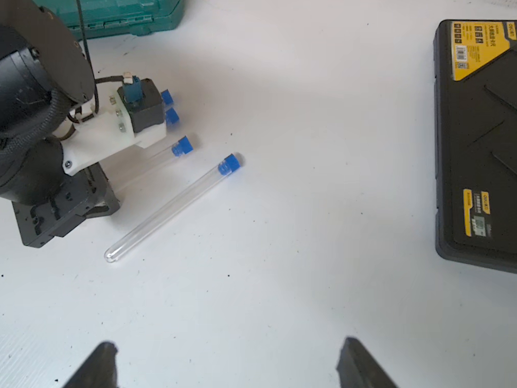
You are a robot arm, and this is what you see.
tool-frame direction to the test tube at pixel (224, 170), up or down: down
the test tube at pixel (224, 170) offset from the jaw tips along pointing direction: 0.263 m
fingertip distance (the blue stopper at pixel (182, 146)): 0.311 m
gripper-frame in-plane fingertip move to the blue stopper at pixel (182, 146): 0.045 m left, 0.071 m down
